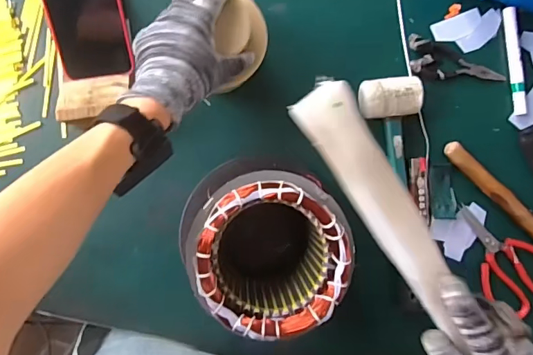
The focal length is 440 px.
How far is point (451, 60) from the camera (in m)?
0.573
